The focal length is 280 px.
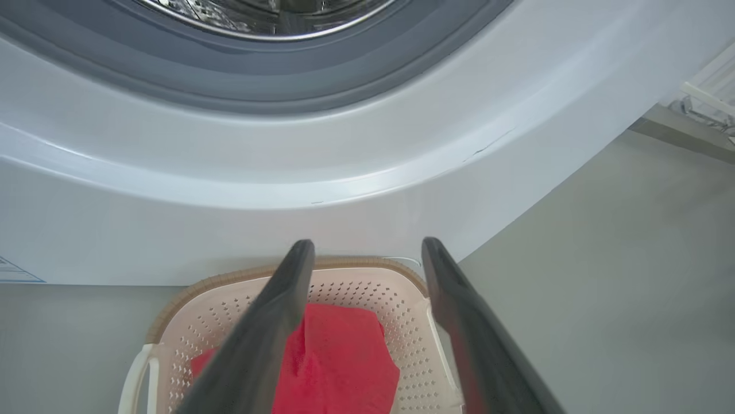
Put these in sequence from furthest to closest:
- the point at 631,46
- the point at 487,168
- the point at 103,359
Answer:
the point at 103,359 > the point at 487,168 > the point at 631,46

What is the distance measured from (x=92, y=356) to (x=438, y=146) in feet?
1.466

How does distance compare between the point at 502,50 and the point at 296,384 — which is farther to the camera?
the point at 296,384

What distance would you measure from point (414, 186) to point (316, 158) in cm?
8.6

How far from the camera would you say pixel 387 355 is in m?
0.334

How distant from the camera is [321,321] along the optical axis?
32.0 centimetres

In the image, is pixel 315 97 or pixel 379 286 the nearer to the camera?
pixel 315 97

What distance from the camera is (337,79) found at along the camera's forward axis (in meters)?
0.191

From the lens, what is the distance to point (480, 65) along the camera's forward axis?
169 millimetres

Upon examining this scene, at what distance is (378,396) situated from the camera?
0.979 ft

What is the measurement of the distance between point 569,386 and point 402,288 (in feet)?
1.434

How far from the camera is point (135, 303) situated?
35.1 cm

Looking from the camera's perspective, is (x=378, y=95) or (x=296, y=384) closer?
(x=378, y=95)

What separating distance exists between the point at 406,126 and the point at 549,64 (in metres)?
0.094

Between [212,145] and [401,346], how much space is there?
323mm

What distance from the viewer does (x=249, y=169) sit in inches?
9.36

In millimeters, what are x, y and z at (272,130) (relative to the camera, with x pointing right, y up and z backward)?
(-72, 69, -208)

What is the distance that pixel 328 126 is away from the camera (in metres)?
0.205

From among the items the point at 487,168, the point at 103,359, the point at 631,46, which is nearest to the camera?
the point at 631,46

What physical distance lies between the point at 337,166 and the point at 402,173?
0.181 ft

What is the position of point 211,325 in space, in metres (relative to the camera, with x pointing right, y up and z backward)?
(-0.172, -0.112, -0.300)

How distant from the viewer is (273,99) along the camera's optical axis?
0.193 metres

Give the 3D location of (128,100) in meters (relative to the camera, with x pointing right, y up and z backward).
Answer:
(-0.164, 0.083, -0.182)
